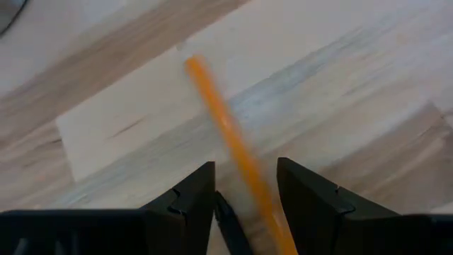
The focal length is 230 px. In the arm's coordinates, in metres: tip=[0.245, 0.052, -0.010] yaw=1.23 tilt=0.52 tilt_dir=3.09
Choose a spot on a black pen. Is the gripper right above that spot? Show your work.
Black pen: pixel (228, 219)
Where the gripper would land: (250, 169)
Error right in the picture ≈ -0.011 m
Error up in the picture ≈ -0.025 m
Picture right, in the arm's axes = (cos(yaw), sin(yaw)) = (cos(1.23), sin(1.23)) = (0.334, 0.942)
Picture up, in the arm's axes = (-sin(yaw), cos(yaw)) = (-0.942, 0.334)
Move = error right × picture right + error up × picture up = -0.011 × (0.334, 0.942) + (-0.025) × (-0.942, 0.334) = (0.020, -0.019) m
Target = tip + move = (0.245, 0.052) + (0.020, -0.019) = (0.265, 0.033) m
Distance to move = √(0.020² + (-0.019)²) = 0.028 m
Lined up (within 0.02 m)? 0.028 ≥ 0.02, so no
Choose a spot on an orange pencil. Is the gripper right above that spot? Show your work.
Orange pencil: pixel (226, 131)
Where the gripper would land: (250, 169)
Error right in the picture ≈ -0.012 m
Error up in the picture ≈ 0.020 m
Picture right, in the arm's axes = (cos(yaw), sin(yaw)) = (cos(1.23), sin(1.23)) = (0.334, 0.942)
Picture up, in the arm's axes = (-sin(yaw), cos(yaw)) = (-0.942, 0.334)
Move = error right × picture right + error up × picture up = -0.012 × (0.334, 0.942) + 0.020 × (-0.942, 0.334) = (-0.023, -0.005) m
Target = tip + move = (0.245, 0.052) + (-0.023, -0.005) = (0.222, 0.047) m
Distance to move = √((-0.023)² + (-0.005)²) = 0.024 m
Lined up (within 0.02 m)? 0.024 ≥ 0.02, so no
